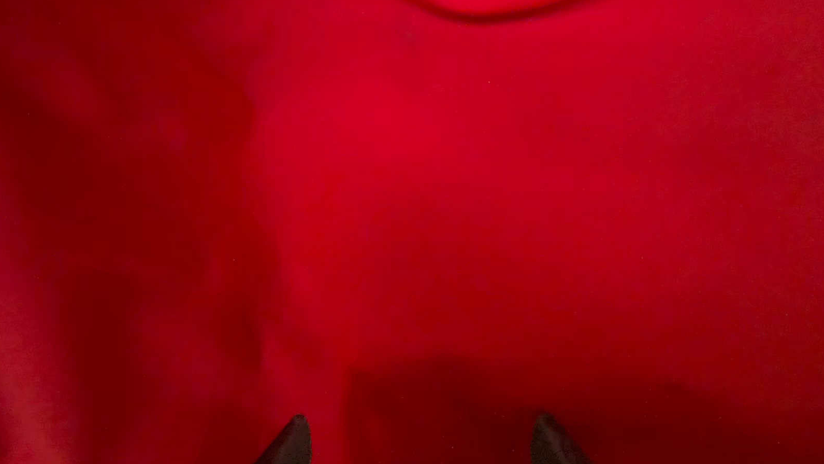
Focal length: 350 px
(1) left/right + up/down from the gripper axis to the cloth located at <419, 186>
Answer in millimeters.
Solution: right 1 millimeter / up 48 millimeters
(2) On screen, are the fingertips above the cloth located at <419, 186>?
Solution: no
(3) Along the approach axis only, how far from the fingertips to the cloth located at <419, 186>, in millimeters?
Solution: about 47 millimeters
